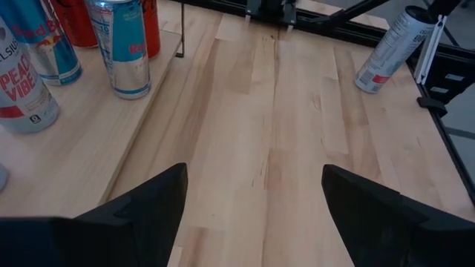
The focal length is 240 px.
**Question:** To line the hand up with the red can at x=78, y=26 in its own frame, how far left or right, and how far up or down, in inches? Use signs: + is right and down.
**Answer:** (-9.5, -3.4)

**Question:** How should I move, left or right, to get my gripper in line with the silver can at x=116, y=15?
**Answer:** left

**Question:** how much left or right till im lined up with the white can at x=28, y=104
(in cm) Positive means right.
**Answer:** -23.1

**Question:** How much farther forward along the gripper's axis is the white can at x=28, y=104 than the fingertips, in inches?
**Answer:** 5.8

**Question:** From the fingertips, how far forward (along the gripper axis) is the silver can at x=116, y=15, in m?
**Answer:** 0.166

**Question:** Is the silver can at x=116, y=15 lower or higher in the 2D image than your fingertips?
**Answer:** higher

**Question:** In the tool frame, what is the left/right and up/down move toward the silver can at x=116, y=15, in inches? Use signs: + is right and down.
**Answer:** (-5.2, -3.4)

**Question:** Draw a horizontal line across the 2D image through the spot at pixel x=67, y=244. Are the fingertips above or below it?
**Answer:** above

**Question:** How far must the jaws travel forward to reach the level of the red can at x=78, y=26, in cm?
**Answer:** 27.3

